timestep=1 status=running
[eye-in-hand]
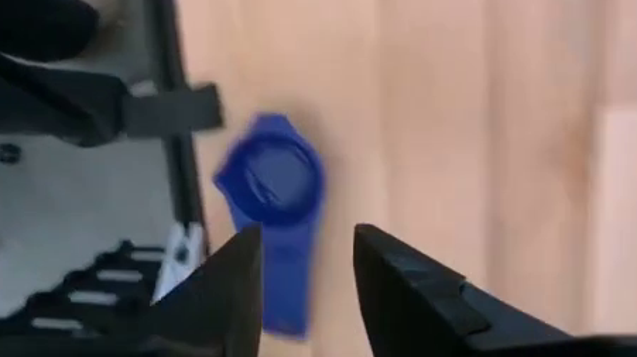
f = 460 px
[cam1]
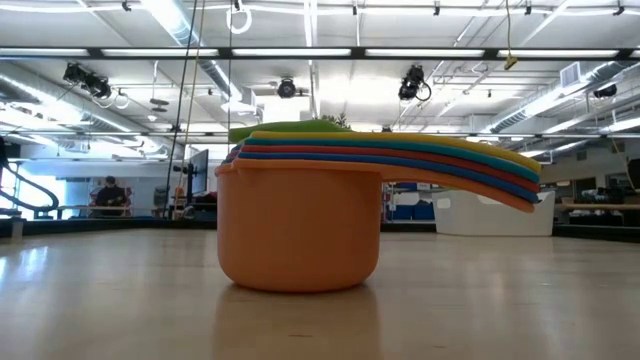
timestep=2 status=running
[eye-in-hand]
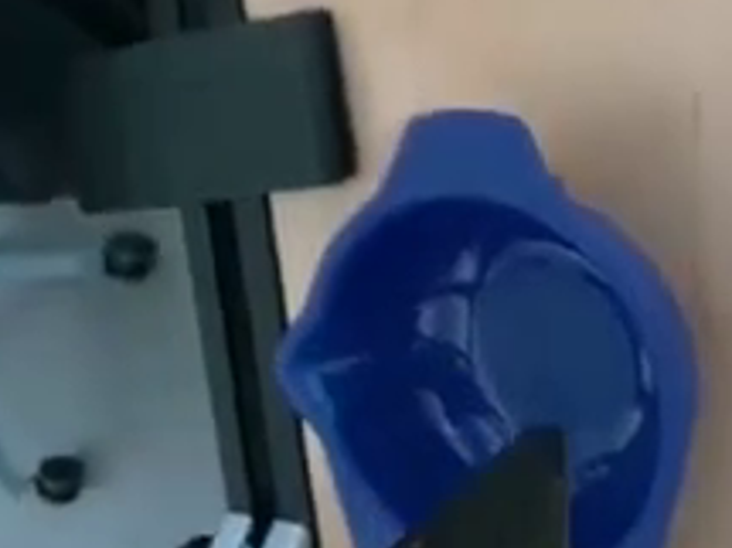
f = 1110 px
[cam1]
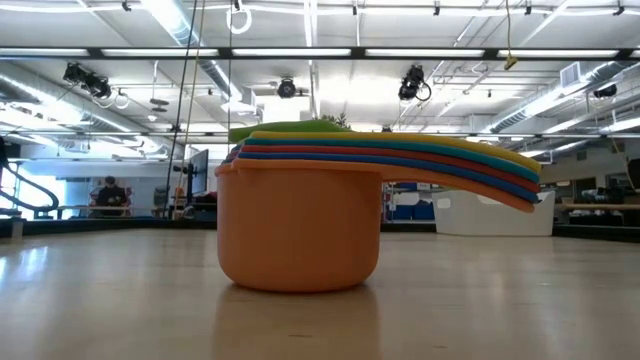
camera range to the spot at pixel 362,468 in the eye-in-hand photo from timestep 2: 0.15 metres
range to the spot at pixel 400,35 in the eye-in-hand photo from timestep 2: 0.16 metres
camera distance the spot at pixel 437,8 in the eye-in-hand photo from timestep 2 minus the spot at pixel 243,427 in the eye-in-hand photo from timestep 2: -0.04 metres
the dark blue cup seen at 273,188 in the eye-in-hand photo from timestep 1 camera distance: 0.24 metres
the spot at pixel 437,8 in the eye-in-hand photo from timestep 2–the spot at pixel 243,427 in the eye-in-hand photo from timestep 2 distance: 0.08 metres
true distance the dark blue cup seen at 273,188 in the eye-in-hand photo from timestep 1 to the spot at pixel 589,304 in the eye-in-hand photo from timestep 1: 0.16 metres
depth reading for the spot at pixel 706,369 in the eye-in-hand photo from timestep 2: 0.14 metres
